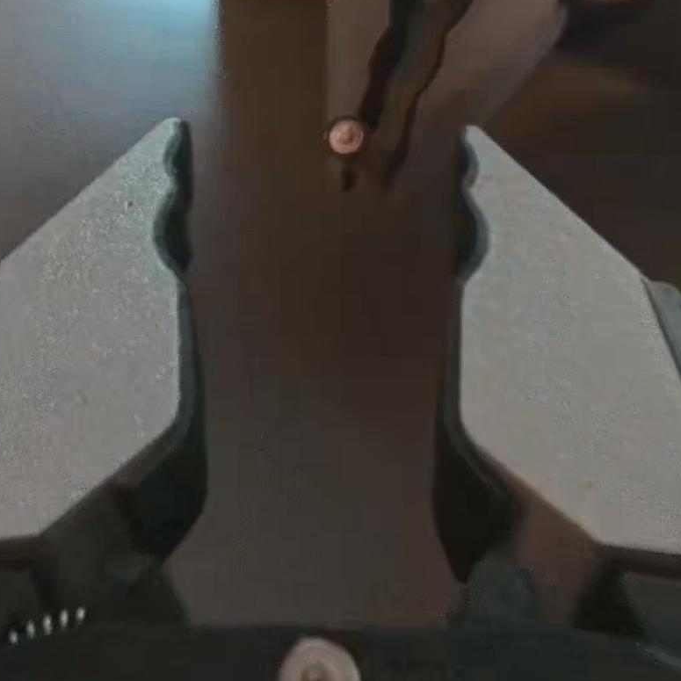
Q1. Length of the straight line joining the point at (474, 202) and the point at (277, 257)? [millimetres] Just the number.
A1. 159

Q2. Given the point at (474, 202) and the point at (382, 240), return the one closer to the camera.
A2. point at (474, 202)

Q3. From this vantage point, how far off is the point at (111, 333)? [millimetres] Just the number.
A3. 85

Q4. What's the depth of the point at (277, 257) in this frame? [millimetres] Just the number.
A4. 258

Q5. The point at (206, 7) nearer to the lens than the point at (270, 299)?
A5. No

